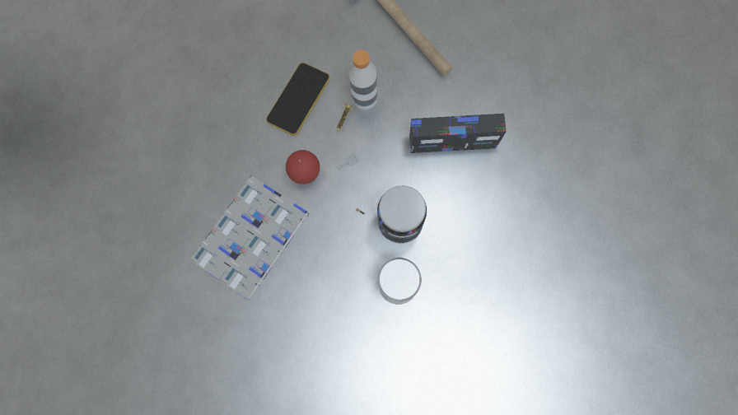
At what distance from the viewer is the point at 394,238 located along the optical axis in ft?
2.944

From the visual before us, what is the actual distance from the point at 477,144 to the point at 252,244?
18.64 inches

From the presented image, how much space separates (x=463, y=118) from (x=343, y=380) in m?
0.526

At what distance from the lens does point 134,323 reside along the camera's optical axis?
0.931m

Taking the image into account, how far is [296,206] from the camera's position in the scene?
3.128 feet

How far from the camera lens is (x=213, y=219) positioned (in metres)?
0.974

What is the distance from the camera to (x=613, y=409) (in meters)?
0.867

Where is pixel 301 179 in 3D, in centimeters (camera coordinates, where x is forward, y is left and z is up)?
(93.9, 12.9, 5.4)

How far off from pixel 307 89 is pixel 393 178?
0.853 feet

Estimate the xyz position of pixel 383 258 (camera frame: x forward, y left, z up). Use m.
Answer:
(0.944, -0.028, -0.097)

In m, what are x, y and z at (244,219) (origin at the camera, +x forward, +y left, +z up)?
(0.951, 0.240, -0.023)

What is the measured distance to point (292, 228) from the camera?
0.943 meters

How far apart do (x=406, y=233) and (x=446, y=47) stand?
1.445 ft

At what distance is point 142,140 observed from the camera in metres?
1.019

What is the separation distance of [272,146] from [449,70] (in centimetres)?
39.5

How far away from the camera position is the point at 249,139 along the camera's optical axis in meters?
1.012

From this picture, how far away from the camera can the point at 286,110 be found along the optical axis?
1.015 m

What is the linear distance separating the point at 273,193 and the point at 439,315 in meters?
0.391
